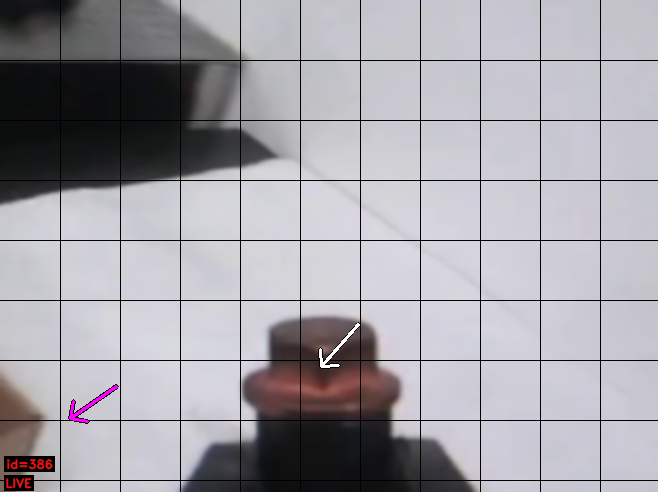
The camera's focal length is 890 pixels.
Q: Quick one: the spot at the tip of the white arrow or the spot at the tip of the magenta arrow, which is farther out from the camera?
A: The spot at the tip of the magenta arrow
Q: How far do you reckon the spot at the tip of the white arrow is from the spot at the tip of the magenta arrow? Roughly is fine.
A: 39 cm
